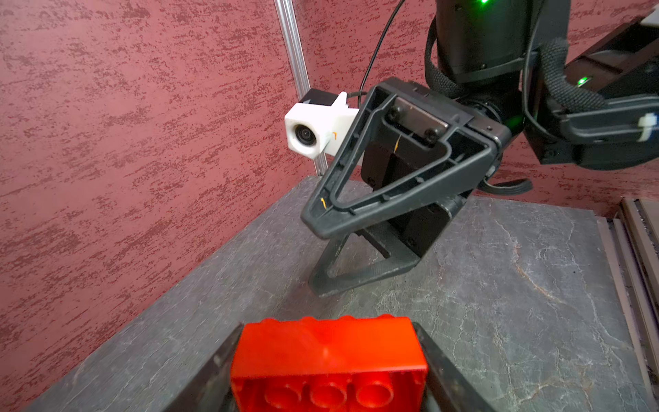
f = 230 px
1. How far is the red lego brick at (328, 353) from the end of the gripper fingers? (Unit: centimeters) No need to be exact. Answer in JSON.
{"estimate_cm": 2}
